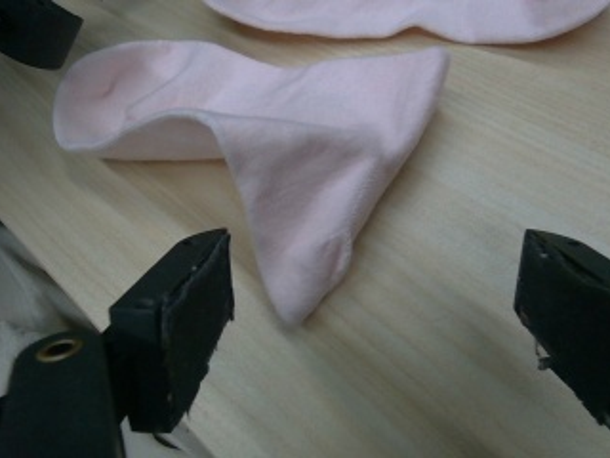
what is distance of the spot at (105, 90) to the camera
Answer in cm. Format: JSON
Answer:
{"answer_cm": 18}
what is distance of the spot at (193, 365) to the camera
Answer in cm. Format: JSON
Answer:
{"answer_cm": 8}
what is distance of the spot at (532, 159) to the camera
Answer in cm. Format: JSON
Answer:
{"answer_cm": 13}
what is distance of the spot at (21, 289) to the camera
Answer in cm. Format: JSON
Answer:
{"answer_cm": 22}
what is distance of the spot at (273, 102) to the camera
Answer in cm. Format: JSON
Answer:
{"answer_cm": 16}
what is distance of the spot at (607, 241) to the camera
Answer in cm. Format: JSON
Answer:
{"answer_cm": 11}
